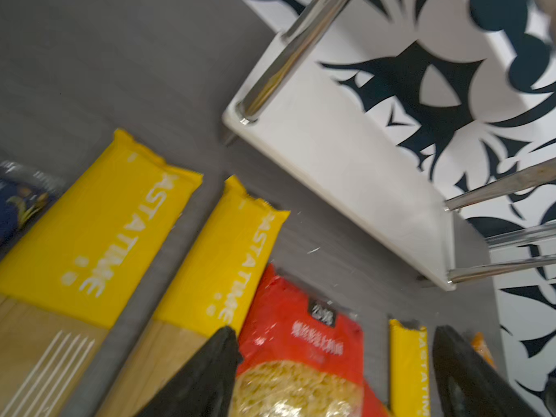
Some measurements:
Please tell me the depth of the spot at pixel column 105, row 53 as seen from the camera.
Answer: 33.4 centimeters
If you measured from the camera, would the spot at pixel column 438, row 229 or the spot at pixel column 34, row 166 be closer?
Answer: the spot at pixel column 34, row 166
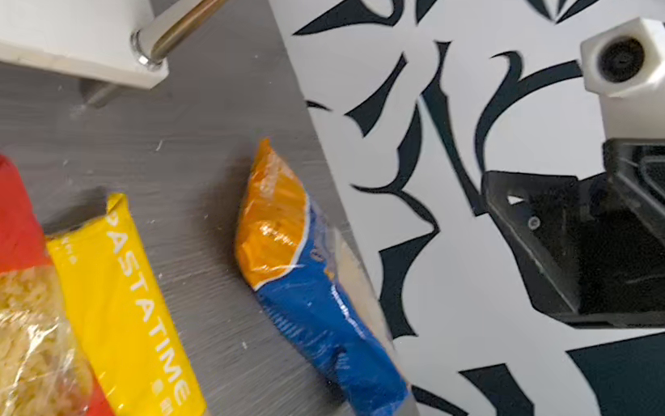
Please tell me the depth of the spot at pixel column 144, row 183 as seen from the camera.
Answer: 41.7 centimeters
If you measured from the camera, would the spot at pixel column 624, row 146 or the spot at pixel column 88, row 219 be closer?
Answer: the spot at pixel column 624, row 146
